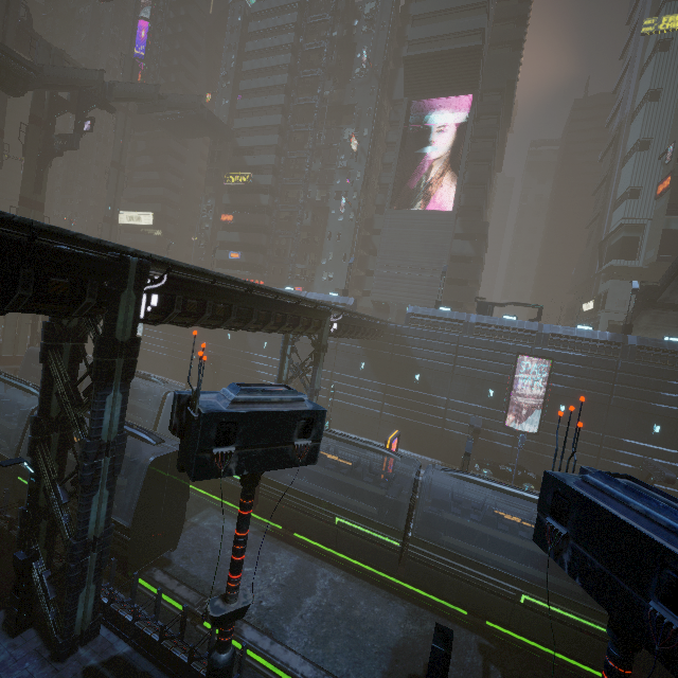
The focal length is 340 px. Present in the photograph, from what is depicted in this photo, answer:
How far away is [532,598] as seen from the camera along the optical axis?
13.6m

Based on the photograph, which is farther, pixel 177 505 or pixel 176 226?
pixel 176 226

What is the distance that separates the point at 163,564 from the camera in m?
15.6

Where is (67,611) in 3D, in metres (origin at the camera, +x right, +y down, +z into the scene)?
(-7.93, 7.96, 9.89)

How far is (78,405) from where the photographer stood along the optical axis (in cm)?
1002

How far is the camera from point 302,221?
167 feet

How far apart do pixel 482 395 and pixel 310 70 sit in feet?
171

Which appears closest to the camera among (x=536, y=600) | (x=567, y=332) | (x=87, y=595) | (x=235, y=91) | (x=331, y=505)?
(x=87, y=595)

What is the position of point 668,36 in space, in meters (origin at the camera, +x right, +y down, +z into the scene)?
(40.15, -36.80, 41.25)

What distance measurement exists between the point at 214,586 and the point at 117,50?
4238 inches

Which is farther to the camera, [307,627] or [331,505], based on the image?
[331,505]

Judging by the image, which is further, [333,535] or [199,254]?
[199,254]

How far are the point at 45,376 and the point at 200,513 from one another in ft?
42.3

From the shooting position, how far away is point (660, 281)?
28422mm

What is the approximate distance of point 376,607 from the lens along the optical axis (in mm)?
15172

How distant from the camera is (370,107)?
4875 cm

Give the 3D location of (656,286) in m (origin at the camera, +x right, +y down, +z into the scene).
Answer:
(26.81, -4.43, 28.64)

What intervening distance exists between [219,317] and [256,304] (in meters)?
1.98

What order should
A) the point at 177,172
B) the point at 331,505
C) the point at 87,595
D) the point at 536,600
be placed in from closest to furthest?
the point at 87,595 → the point at 536,600 → the point at 331,505 → the point at 177,172

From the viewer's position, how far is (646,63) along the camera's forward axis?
1774 inches

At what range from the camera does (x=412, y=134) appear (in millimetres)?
56281

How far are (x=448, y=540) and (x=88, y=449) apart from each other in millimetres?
14345

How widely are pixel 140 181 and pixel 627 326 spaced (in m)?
79.1
